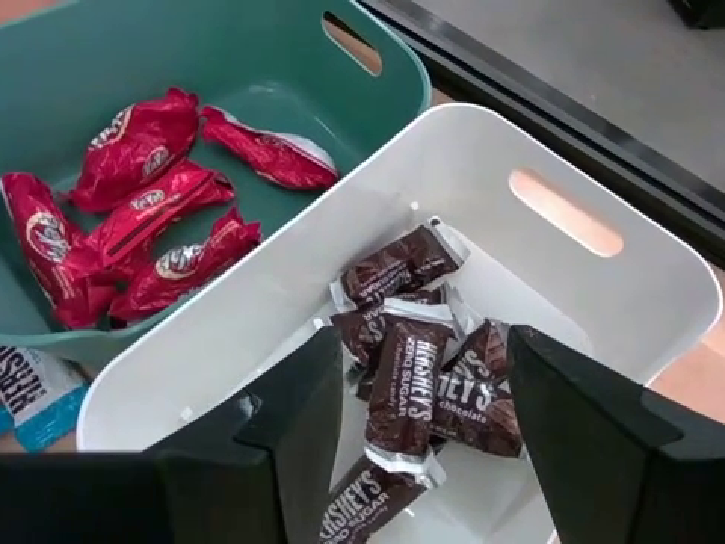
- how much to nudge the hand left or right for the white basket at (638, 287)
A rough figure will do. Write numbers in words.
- right nine centimetres
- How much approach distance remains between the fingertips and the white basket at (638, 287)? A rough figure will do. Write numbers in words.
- nine centimetres
